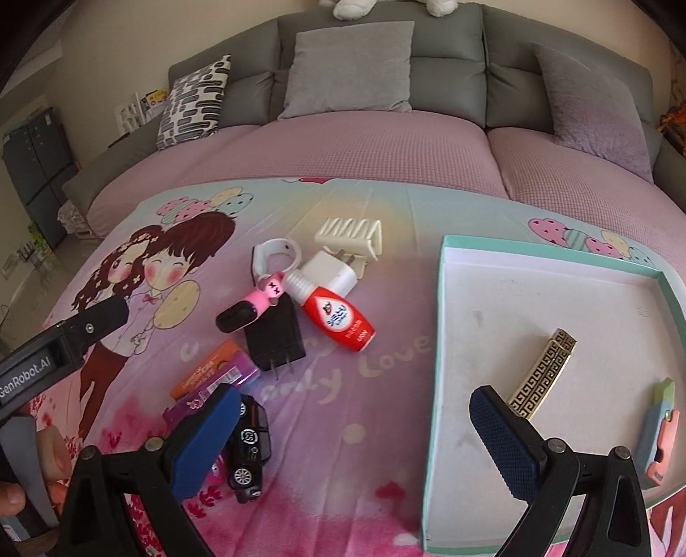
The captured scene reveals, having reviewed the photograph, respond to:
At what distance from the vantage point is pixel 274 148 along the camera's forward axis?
553 mm

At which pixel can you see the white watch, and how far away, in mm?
[274,258], 276 mm

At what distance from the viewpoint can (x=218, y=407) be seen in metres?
0.086

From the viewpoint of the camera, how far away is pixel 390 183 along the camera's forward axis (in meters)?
0.361

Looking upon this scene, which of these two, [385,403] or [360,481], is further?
[385,403]

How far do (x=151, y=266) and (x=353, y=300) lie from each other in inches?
11.03

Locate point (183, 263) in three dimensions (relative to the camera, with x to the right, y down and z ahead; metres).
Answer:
(-0.196, -0.022, 0.298)

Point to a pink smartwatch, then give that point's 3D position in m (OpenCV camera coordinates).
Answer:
(252, 307), at (-0.062, 0.019, 0.181)

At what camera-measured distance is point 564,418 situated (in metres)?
0.124

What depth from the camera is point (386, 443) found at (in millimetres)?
146

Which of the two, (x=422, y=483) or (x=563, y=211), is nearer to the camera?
(x=422, y=483)

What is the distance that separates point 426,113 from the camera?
0.685 meters

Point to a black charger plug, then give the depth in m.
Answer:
(276, 336), 0.189 m

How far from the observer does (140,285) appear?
293 mm

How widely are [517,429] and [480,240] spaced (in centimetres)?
18.0

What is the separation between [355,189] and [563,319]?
287 millimetres

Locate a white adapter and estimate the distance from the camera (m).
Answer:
[330, 269], 0.219 m

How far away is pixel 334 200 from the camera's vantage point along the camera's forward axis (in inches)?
13.30

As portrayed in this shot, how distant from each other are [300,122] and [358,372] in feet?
2.308

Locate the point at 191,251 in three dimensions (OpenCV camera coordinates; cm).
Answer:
(-18.9, -3.7, 30.9)

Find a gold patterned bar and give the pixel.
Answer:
(543, 374)

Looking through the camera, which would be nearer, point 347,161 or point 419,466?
point 419,466
